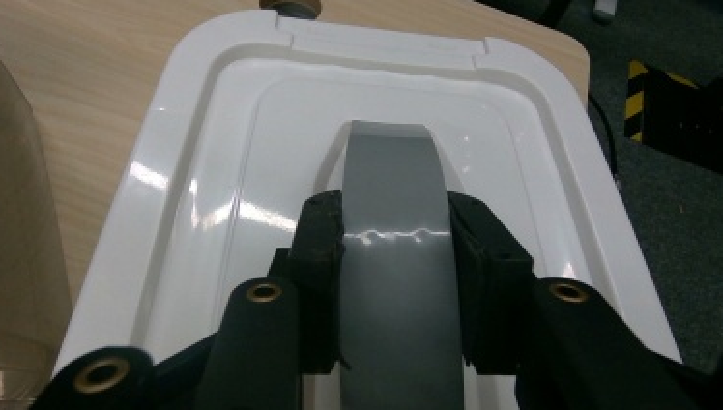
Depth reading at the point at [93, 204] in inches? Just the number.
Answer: 9.2
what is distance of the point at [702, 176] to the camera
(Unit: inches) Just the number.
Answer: 46.5
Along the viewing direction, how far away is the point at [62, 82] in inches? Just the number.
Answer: 10.5
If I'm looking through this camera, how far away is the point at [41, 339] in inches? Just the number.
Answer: 7.8
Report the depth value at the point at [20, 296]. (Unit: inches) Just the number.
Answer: 8.0
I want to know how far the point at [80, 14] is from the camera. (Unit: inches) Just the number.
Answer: 11.6
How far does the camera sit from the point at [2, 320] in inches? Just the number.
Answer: 7.7
